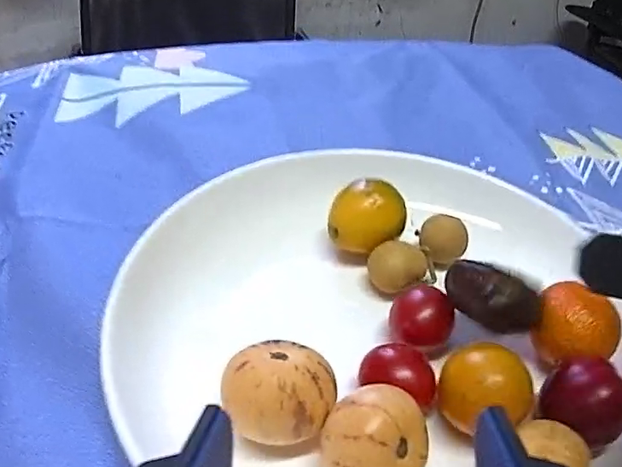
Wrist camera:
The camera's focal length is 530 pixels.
Tallying items from right to left across the image, does the dark brown fruit seen at (501, 301) get tallied before the yellow fruit seen at (368, 213)?
Answer:
yes
From the camera's spot, on which side of the yellow fruit seen at (368, 213) should I tell someone to look for the dark brown fruit seen at (501, 301), right or left?
Answer:
right
